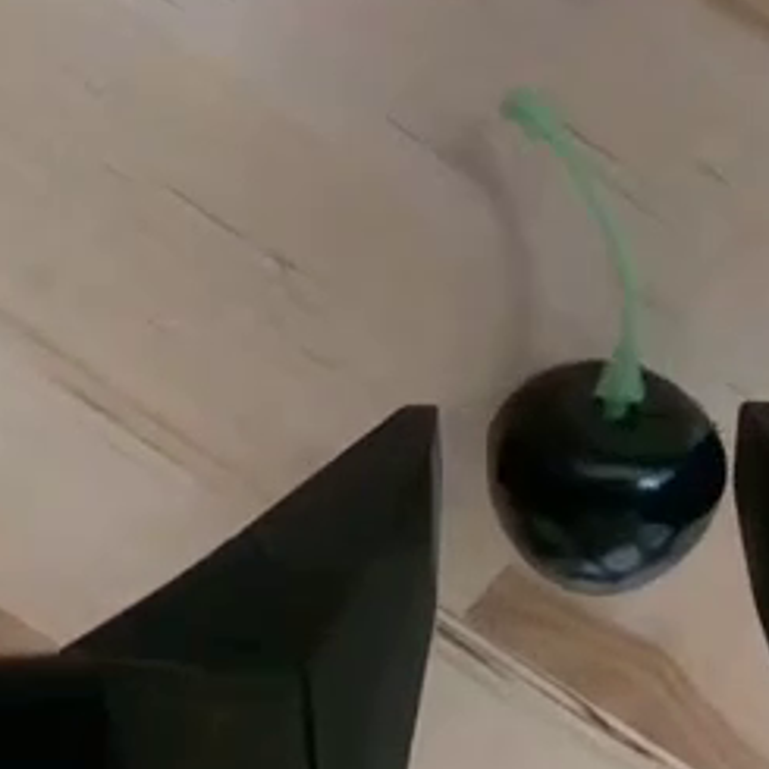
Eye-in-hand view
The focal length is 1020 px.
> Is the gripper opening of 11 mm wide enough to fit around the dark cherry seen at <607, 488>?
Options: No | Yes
No
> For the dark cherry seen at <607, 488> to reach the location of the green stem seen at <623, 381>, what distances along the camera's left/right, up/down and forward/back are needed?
2 mm right; 10 mm up; 6 mm forward
